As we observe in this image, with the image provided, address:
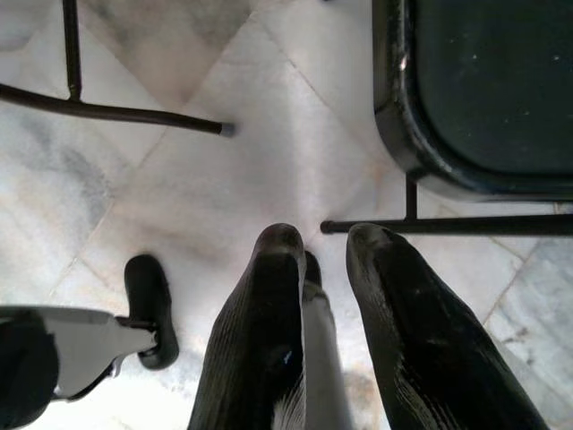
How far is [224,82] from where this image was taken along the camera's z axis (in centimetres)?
64.8

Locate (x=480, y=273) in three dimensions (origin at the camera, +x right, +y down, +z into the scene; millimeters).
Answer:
(340, 110, 633)

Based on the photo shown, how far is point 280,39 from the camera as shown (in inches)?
25.41

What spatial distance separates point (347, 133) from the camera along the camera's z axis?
63.6cm

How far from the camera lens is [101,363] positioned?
16.09 inches

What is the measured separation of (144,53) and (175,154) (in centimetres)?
19.6

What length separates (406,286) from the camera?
0.224ft

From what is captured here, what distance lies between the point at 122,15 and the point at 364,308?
2.500 ft

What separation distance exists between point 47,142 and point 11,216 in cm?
15.0

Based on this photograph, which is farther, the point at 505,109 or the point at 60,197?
the point at 60,197

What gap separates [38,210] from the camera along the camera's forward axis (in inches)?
25.93

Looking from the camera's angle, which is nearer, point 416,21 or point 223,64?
point 416,21

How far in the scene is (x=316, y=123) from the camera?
0.638m

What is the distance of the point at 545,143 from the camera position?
20.4 cm

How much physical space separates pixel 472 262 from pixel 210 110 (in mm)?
535

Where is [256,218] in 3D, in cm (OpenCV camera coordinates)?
(-5.4, 1.3, 63.9)

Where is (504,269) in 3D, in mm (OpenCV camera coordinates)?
(382, 102, 632)

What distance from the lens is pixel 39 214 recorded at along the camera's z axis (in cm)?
65.8

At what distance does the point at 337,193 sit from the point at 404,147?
1.351ft

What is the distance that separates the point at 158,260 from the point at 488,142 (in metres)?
0.574
